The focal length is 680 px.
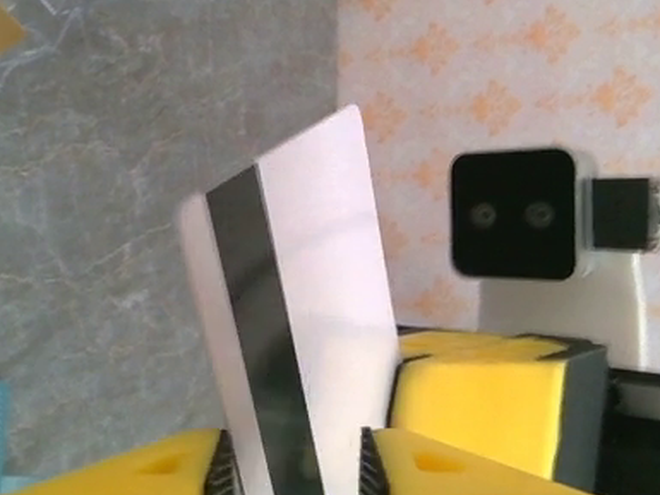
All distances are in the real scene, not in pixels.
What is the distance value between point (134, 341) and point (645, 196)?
0.29 m

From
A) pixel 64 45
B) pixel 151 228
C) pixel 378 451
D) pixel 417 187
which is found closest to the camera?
pixel 378 451

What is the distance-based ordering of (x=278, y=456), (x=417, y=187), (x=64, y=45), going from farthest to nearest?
1. (x=417, y=187)
2. (x=64, y=45)
3. (x=278, y=456)

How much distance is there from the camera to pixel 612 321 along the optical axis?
198 mm

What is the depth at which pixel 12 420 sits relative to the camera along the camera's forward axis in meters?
0.30

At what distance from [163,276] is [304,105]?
27.9cm

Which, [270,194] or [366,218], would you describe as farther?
[366,218]

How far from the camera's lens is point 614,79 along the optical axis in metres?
0.68

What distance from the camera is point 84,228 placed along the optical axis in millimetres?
349

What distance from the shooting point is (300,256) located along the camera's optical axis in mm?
108

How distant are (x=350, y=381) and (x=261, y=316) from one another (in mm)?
28

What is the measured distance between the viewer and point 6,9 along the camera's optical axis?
0.24m

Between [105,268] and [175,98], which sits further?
[175,98]

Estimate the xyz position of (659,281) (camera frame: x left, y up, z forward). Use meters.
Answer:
(-0.313, -0.032, 0.664)

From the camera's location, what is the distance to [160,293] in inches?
16.34

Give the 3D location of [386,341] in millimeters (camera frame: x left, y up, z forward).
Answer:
(-11, -18, 131)

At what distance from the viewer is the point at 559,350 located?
165 millimetres

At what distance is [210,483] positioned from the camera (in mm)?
79

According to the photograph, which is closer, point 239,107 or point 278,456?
point 278,456

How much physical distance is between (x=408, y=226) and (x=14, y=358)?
1.661 ft

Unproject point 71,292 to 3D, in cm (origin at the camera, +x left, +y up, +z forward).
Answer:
(13.3, -2.3, 33.9)

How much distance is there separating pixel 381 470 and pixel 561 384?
7.3 centimetres

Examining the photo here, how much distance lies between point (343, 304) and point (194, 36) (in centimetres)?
38.1
